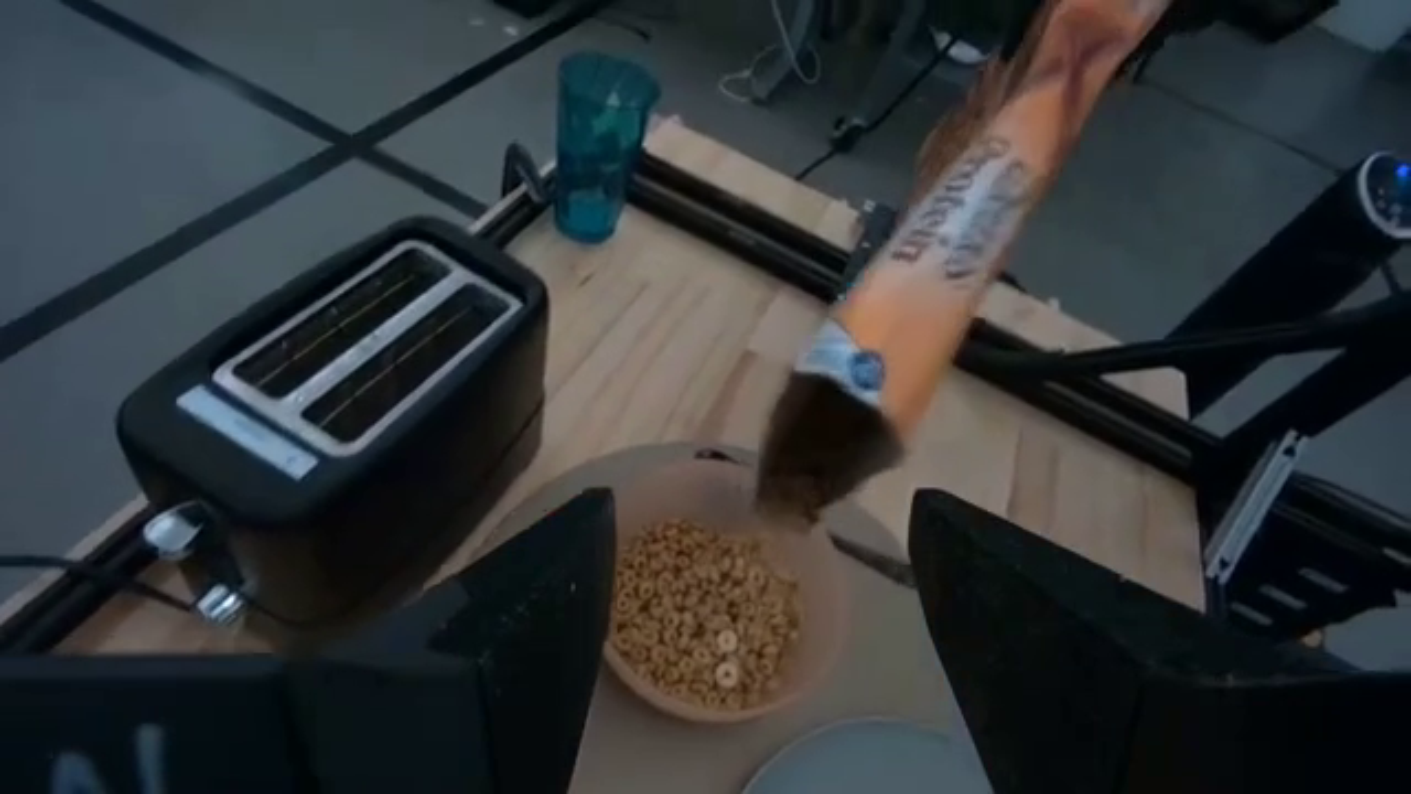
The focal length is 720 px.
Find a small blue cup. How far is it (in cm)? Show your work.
Pixel: (609, 91)
Endpoints: (602, 240), (609, 57)
Span in pixels = sqrt((609 - 602)^2 + (240 - 57)^2) = 183 px
Actual span ≈ 16.5 cm
Distance from the camera = focal length * actual span / span in pixels = 720 * 16.5 / 183 = 64.9 cm
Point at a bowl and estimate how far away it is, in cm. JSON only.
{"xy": [697, 488], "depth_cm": 51.2}
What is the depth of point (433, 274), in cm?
43.0
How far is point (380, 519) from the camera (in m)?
0.371
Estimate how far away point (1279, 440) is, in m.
0.654
